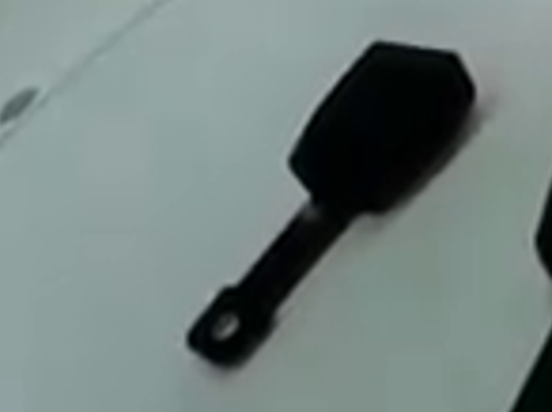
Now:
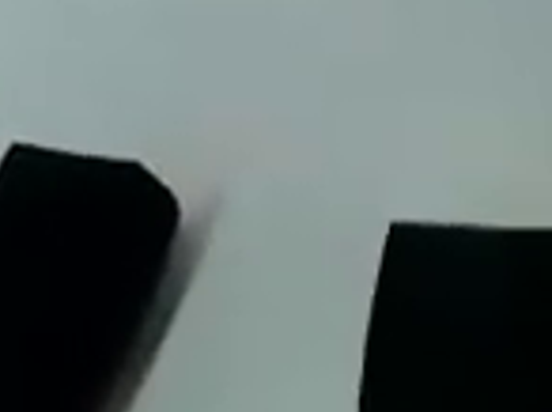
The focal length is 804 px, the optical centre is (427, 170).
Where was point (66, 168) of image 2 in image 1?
[409, 54]
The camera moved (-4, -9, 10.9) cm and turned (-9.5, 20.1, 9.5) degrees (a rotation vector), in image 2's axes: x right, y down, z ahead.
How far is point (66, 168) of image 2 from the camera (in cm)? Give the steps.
In image 1: (409, 54)
Lens distortion: too large to triangulate
Depth ~ 19.2 cm
